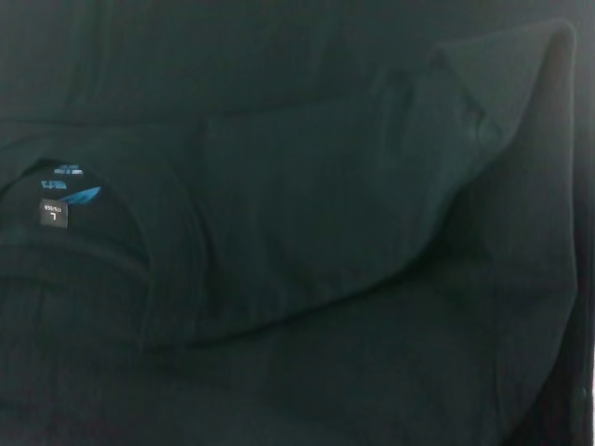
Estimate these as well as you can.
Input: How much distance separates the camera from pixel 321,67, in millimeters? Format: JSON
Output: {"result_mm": 288}
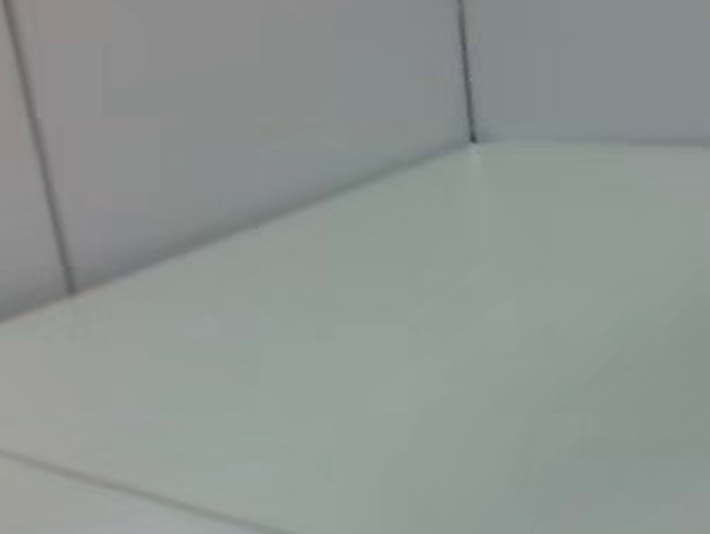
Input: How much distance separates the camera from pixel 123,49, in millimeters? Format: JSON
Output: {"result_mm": 891}
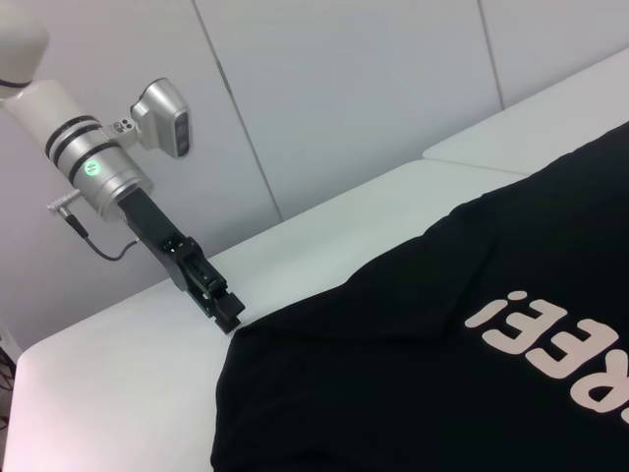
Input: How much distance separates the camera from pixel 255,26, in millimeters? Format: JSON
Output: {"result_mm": 811}
